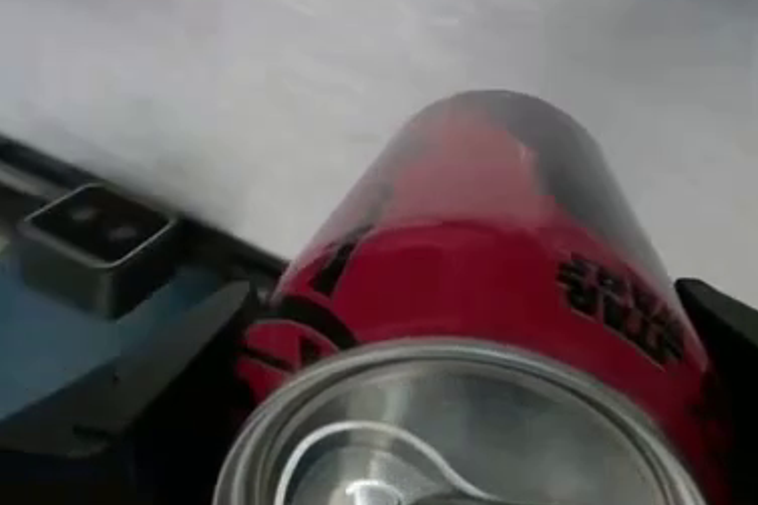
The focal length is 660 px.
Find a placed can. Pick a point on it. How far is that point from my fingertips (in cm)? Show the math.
Where the fingertips would meet: at (473, 315), depth ~ 10.9 cm
Placed can: at (533, 425), depth ~ 6.7 cm
Ahead = object depth - fingertip depth = 6.7 - 10.9 = -4.2 cm
Right of the fingertips ~ 0.2 cm
Down from the fingertips ~ 0.4 cm
Straight-line distance = sqrt(ahead**2 + right**2 + down**2) = sqrt((-4.2)**2 + 0.2**2 + 0.4**2) = 4.2 cm
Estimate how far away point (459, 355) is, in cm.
6.5
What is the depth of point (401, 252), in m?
0.073
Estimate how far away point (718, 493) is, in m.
0.069
